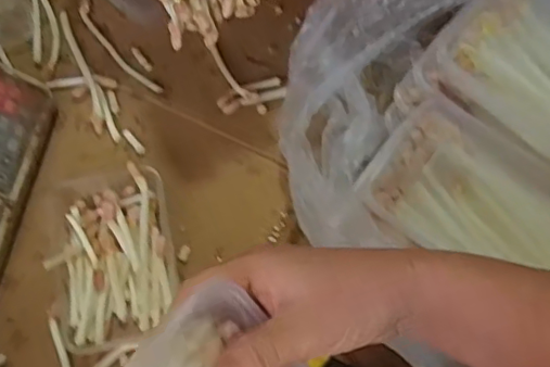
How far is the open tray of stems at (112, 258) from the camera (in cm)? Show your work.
Endpoints: (101, 177), (101, 352)
Real size: about 17.2 cm
Apparent size = 352 - 177 = 175 px
Focal length: about 620 px
Depth = focal length * real size / apparent size = 620 * 17.2 / 175 = 60.9 cm
